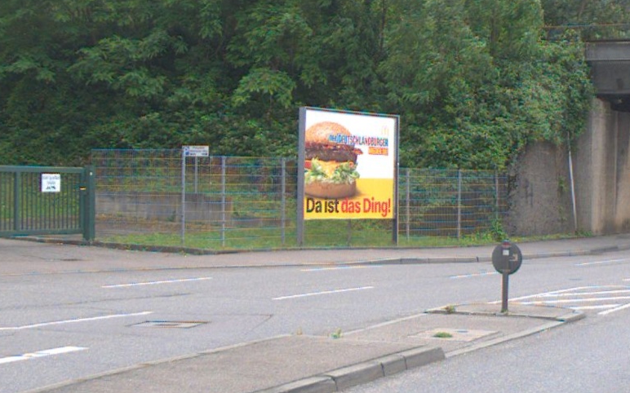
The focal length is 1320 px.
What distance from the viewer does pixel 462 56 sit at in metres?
40.9

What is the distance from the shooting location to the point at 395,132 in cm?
3491

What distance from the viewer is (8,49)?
155 ft

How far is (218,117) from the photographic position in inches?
1611

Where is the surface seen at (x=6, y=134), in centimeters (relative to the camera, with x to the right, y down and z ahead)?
(-1017, -194, 4477)

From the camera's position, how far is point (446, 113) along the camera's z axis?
40165mm

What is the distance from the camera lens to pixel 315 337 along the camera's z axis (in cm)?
1331

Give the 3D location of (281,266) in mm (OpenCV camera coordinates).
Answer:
(-697, 1421, 28188)

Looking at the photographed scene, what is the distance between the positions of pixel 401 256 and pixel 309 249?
2416 mm

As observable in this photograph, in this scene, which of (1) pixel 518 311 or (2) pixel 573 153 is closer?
(1) pixel 518 311

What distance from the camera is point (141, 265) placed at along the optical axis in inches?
1053

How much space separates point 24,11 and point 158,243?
42.9ft

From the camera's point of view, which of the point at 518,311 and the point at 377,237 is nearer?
the point at 518,311

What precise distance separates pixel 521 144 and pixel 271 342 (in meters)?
28.0

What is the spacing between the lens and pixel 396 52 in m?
40.5

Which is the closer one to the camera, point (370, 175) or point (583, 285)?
point (583, 285)

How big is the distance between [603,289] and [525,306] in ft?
14.3

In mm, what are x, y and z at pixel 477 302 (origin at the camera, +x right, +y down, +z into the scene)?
(2443, 1508, 19670)

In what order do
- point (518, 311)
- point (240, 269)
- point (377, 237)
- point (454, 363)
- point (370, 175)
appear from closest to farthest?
1. point (454, 363)
2. point (518, 311)
3. point (240, 269)
4. point (370, 175)
5. point (377, 237)

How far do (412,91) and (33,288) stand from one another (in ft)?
67.9

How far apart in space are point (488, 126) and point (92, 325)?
25502 mm

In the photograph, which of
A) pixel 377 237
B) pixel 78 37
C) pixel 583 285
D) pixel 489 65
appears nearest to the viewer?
pixel 583 285

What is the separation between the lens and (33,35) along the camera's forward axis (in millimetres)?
43660
